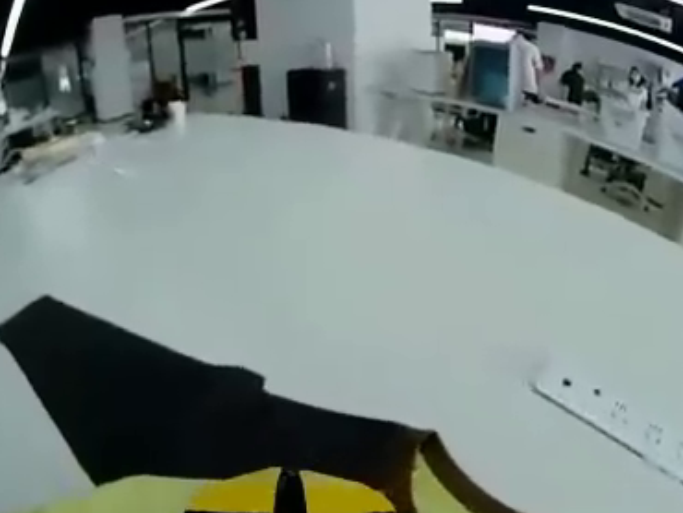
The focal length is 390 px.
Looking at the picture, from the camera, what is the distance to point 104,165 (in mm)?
895

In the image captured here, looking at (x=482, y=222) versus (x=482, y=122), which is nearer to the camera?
(x=482, y=222)

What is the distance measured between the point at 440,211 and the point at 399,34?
260.9 centimetres

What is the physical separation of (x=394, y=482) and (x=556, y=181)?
2141 mm

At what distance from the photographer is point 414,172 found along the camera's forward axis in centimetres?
76.8

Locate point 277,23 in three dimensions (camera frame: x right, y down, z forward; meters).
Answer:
(-0.435, -1.867, 2.675)

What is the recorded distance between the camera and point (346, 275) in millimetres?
431

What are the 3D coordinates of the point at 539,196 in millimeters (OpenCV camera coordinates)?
(398, -128, 707)

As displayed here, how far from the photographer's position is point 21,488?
17.2cm

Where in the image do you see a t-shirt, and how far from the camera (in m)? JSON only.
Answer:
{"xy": [189, 403], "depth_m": 0.264}

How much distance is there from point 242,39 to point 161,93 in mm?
3109

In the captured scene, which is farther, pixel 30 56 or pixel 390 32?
pixel 30 56

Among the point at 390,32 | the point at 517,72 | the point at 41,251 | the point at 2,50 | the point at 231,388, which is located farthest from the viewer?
the point at 2,50

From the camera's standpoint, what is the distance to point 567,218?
24.52 inches

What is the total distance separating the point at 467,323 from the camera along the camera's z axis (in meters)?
0.36

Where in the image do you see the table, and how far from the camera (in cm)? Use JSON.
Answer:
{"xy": [318, 264], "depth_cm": 44.8}

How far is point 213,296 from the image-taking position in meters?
0.39

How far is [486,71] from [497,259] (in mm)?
1932

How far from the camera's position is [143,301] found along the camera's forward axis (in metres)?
0.38

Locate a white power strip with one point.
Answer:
(650, 440)
